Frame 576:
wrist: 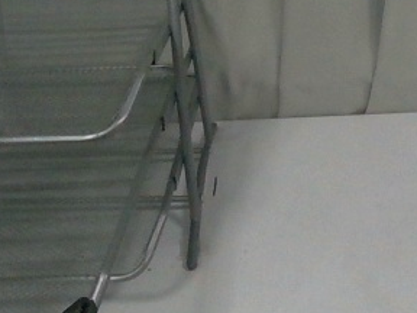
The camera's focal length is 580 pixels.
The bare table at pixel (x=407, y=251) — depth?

50.7 cm

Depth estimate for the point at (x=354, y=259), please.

50.4 cm

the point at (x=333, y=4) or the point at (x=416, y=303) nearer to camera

the point at (x=416, y=303)

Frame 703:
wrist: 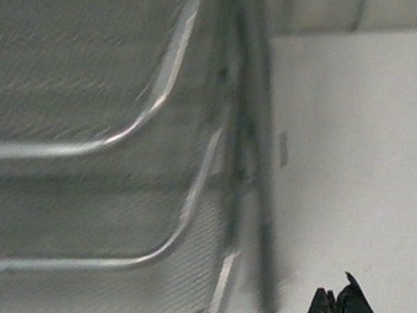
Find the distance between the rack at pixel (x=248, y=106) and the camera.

28.9 cm

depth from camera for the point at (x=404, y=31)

51.0 cm

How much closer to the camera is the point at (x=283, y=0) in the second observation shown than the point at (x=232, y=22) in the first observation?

18.9 cm

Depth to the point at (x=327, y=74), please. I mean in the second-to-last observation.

71.5 cm

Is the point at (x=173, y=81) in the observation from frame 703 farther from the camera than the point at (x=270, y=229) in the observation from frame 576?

no

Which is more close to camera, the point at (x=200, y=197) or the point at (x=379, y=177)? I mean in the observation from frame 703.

the point at (x=200, y=197)

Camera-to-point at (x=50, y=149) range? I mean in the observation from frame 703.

19.6 cm

